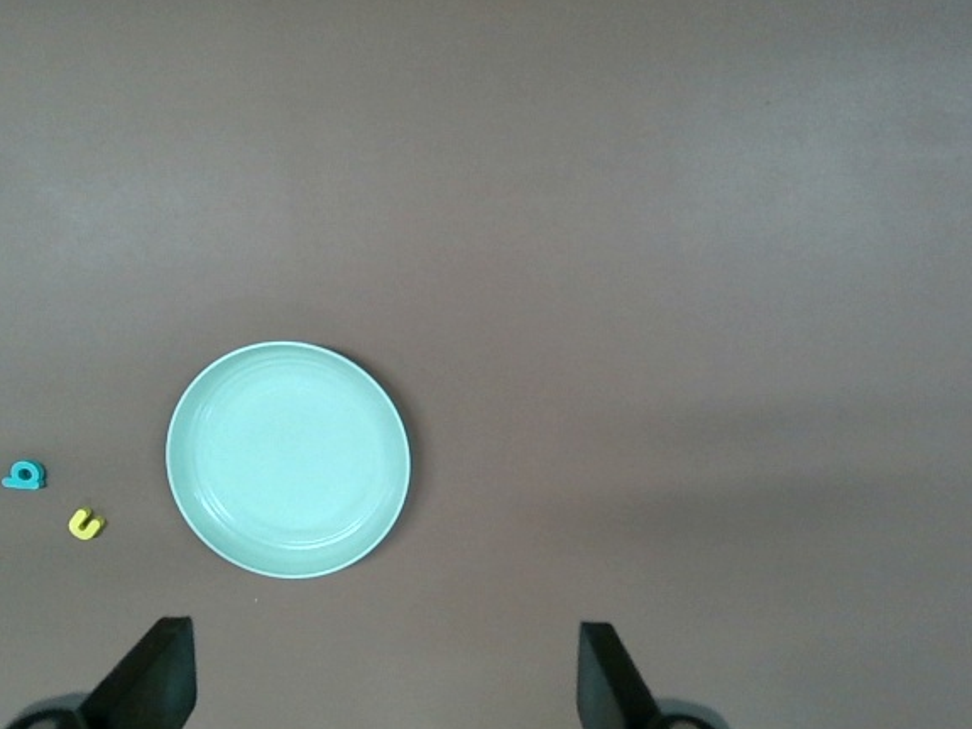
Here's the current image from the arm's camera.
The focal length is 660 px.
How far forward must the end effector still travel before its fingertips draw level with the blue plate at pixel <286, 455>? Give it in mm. Roughly 386 millimetres.
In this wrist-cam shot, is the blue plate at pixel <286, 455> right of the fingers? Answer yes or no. No.
